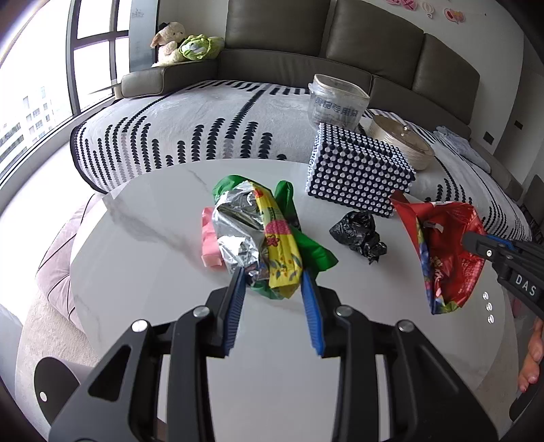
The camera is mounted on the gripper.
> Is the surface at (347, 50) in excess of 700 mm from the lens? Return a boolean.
True
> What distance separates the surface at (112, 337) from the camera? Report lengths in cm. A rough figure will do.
The depth of the surface at (112, 337) is 16 cm.
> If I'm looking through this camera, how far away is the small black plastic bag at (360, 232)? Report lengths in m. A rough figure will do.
Along the camera's viewing axis, the small black plastic bag at (360, 232) is 0.28 m out.
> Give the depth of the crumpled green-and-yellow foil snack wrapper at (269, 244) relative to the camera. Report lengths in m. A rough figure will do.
The crumpled green-and-yellow foil snack wrapper at (269, 244) sits 0.12 m from the camera.
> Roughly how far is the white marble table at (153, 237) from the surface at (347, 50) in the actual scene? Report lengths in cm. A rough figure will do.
The distance separating the white marble table at (153, 237) and the surface at (347, 50) is roughly 136 cm.
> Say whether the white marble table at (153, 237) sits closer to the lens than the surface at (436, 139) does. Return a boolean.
True
